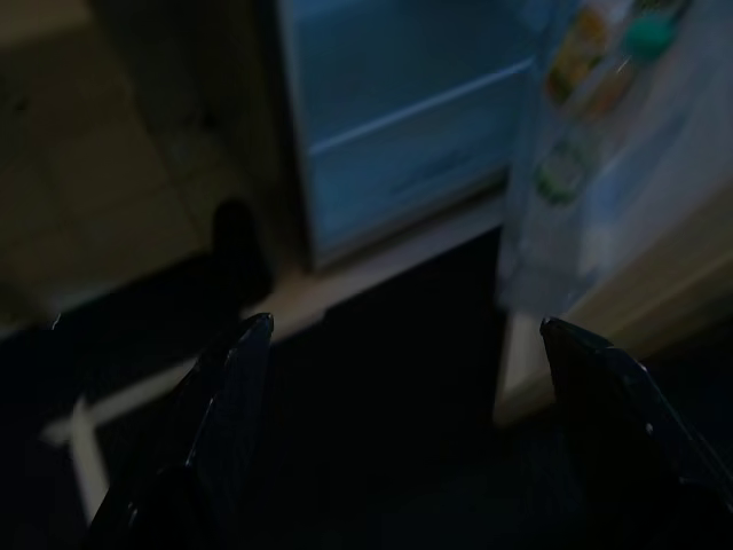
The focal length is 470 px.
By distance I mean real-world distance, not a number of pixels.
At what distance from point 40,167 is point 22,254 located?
19.8cm

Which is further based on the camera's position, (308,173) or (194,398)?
(308,173)

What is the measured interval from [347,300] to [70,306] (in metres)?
0.485

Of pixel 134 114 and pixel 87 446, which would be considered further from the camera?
pixel 134 114

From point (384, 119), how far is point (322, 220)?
0.649 ft

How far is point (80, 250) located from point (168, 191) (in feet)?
0.630

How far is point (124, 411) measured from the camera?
724mm

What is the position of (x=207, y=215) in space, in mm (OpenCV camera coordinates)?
(-313, -107, 892)

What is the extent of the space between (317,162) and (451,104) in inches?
8.18

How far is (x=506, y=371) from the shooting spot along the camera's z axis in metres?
0.694

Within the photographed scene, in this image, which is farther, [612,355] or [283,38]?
[283,38]

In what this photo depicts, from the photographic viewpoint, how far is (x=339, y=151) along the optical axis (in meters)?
0.613

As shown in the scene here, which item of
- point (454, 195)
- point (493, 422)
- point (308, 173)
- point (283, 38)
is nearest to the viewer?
point (283, 38)

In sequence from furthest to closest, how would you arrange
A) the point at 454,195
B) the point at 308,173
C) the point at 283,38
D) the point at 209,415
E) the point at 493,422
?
the point at 454,195 → the point at 493,422 → the point at 308,173 → the point at 283,38 → the point at 209,415

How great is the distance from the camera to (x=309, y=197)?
0.640 m

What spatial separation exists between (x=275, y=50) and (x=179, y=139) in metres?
0.629

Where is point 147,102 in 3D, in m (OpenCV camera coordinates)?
(-0.448, -0.339, 0.928)

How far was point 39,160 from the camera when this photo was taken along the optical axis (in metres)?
0.944

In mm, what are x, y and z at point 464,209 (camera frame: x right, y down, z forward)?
(183, -123, 911)

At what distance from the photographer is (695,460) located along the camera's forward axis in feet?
0.216

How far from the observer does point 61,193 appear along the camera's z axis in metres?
0.912

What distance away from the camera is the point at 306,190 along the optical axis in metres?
0.617

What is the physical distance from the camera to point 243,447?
8.4cm
